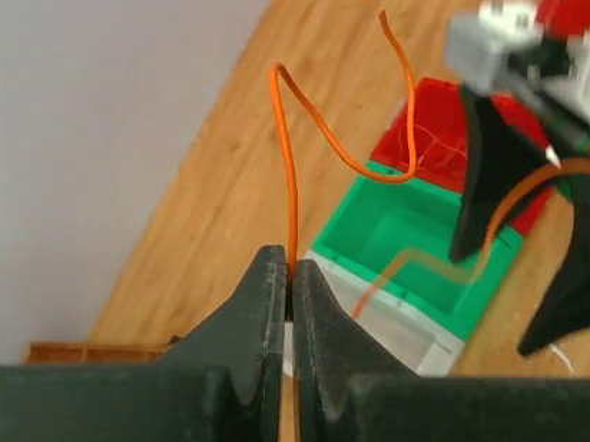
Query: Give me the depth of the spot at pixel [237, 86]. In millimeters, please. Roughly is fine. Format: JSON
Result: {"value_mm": 973}
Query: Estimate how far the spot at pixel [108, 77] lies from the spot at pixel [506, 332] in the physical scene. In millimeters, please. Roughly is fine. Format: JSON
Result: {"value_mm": 583}
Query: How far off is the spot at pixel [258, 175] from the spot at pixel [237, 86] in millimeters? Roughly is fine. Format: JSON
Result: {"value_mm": 188}
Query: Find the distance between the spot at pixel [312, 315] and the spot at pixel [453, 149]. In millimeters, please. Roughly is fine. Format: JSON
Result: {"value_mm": 618}
